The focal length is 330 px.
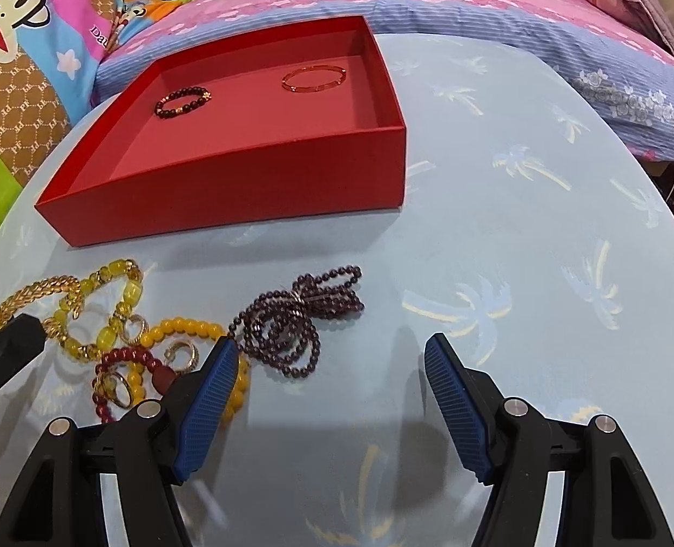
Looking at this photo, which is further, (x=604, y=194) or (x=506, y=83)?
(x=506, y=83)

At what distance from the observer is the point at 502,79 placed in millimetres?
250

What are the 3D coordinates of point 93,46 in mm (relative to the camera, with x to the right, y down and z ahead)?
(-441, -406, 377)

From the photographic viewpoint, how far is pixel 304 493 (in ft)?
0.35

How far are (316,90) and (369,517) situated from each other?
0.976 ft

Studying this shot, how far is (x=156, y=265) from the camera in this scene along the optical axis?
0.577 ft

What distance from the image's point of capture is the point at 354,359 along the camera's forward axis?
13.6 cm

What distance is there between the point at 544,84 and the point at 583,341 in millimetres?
268

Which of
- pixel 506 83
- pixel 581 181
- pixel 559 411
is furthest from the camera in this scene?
pixel 506 83

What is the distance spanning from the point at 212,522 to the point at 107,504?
6.0 centimetres

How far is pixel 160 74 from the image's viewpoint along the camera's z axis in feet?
0.96

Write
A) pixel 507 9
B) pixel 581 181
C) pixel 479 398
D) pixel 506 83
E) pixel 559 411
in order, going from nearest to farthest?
pixel 479 398 < pixel 559 411 < pixel 581 181 < pixel 506 83 < pixel 507 9

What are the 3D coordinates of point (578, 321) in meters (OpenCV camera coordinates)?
(0.115, 0.024, 0.128)

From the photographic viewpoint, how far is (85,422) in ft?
0.42

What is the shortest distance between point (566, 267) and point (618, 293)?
0.04 metres

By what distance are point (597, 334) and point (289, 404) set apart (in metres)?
0.14

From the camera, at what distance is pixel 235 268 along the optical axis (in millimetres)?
168

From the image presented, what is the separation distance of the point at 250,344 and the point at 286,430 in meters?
0.04

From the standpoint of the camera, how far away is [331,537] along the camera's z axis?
0.10 m

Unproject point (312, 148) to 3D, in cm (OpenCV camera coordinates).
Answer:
(-1.1, -5.5, 13.8)

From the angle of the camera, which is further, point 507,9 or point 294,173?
point 507,9

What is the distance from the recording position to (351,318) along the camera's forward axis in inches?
5.74

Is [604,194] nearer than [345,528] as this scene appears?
No
